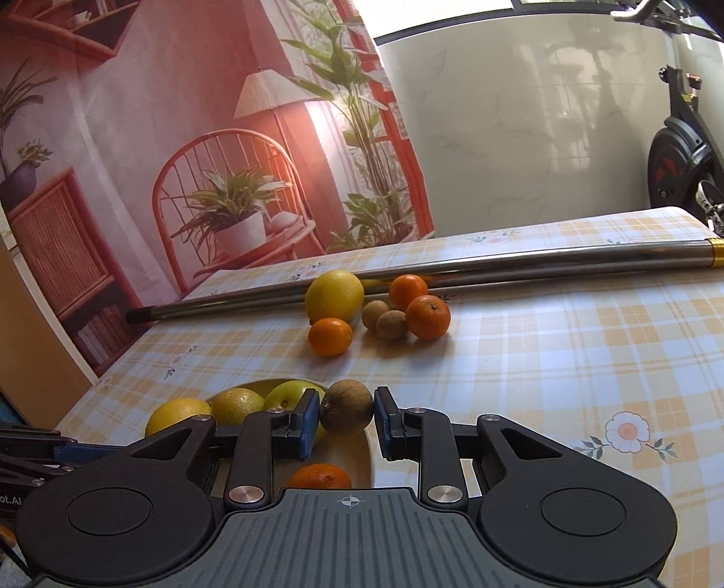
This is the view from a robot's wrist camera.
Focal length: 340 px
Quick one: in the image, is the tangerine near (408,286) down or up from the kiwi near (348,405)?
up
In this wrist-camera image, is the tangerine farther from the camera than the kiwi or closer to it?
farther
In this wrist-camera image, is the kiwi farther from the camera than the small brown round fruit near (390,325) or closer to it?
closer
